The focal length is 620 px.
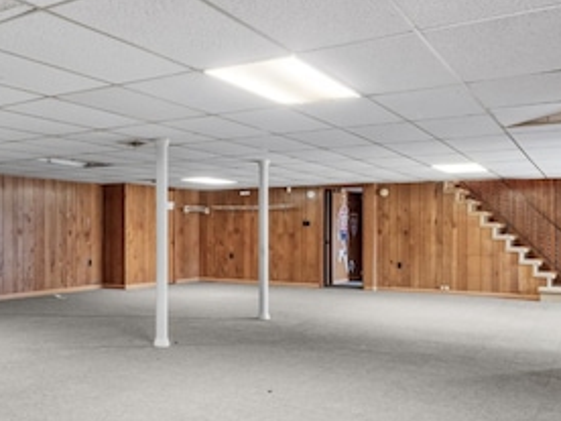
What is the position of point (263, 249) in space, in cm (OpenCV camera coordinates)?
(-31, 58, 927)

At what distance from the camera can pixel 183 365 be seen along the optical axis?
565cm

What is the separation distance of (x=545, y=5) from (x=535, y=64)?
114 centimetres

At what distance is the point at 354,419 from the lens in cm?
424

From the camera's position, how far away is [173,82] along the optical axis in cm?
419

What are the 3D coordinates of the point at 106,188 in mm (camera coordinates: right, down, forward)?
(-3779, -484, 12864)

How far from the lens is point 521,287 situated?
12947 millimetres

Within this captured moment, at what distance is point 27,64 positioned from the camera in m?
3.55

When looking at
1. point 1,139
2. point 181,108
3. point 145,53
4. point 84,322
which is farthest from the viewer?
point 84,322

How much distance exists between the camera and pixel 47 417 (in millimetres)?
3848

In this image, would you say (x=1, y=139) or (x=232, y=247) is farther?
(x=232, y=247)

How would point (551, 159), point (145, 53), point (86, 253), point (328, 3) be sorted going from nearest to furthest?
1. point (328, 3)
2. point (145, 53)
3. point (551, 159)
4. point (86, 253)

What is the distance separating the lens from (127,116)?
540 centimetres

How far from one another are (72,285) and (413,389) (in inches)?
336

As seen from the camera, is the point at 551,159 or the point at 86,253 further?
the point at 86,253

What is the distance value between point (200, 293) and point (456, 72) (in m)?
8.55

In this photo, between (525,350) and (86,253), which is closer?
(525,350)

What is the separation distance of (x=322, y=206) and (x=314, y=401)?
9788 mm

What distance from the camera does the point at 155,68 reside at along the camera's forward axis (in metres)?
3.81

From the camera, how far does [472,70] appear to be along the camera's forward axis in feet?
14.0

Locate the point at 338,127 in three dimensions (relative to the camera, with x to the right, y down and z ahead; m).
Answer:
(0.52, -0.82, 6.36)

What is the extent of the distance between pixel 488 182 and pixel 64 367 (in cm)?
1119

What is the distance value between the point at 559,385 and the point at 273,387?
7.83 ft
